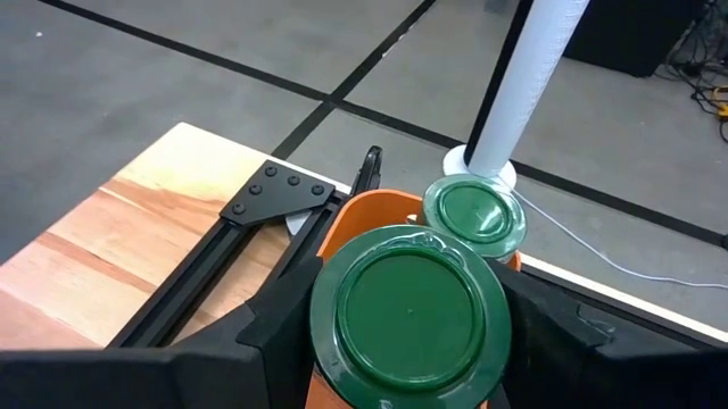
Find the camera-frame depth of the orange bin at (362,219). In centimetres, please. 22.7
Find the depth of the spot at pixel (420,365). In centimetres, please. 7.5
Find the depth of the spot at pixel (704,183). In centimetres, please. 156.6
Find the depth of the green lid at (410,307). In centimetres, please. 8.0
